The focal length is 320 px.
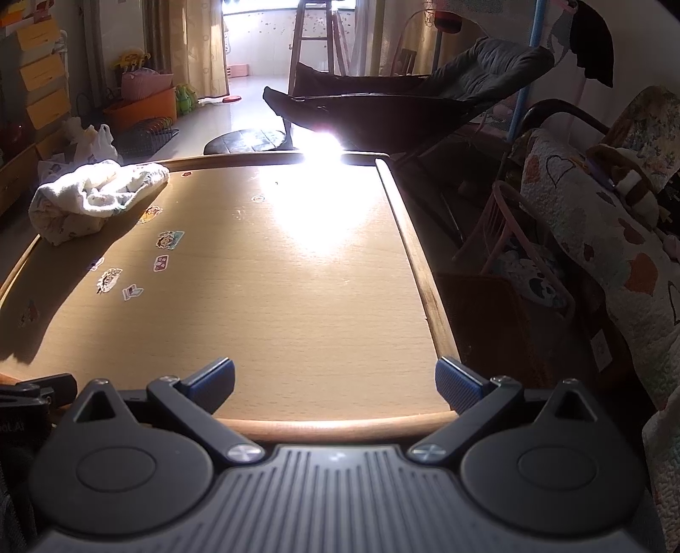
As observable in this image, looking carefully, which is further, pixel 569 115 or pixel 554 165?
pixel 569 115

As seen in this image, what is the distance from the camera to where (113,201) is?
28.5 centimetres

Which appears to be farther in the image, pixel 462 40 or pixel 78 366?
pixel 462 40

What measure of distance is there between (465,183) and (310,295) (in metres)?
1.252

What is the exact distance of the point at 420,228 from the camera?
43.00 inches

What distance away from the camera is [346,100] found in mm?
668

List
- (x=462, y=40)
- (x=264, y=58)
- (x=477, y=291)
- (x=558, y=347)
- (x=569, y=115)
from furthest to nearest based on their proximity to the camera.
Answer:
(x=264, y=58), (x=462, y=40), (x=569, y=115), (x=558, y=347), (x=477, y=291)

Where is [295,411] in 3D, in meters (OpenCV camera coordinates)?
(-0.025, 0.076, 0.179)

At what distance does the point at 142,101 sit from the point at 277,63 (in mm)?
2465

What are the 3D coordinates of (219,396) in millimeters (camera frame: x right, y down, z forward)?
(-44, 42, 108)

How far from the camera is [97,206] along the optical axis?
0.868 ft

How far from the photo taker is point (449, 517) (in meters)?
0.037

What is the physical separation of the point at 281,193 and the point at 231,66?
4.218 meters

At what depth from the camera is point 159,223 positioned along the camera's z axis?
0.994 ft

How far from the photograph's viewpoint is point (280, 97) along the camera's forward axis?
2.143 feet

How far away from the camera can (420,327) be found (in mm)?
228

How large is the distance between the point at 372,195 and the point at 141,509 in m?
0.357

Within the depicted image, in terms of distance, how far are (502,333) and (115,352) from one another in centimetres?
64.5

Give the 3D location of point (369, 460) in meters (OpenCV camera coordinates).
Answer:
(0.006, 0.033, 0.053)

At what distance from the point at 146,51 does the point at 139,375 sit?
10.281 feet

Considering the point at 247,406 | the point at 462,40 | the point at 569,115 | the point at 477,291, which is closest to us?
the point at 247,406

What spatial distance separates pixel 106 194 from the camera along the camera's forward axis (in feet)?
0.912

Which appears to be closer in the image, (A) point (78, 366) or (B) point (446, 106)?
(A) point (78, 366)
